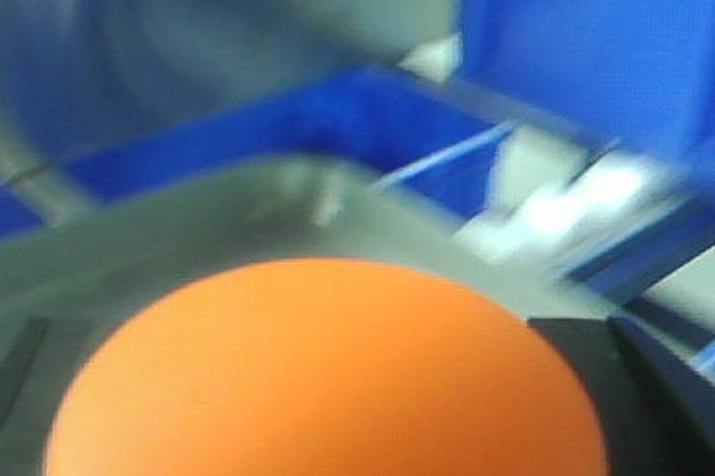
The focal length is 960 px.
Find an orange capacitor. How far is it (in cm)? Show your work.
Pixel: (313, 443)
Edges: (49, 444), (603, 444)
Span in the image = 603 - 49 = 554 px
True span ~ 4.6 cm
Distance from the camera = focal length * true span / span in the image = 960 * 4.6 / 554 = 8.0 cm
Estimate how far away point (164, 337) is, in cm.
8.9
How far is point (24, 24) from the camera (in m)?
0.404
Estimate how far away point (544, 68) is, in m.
0.402
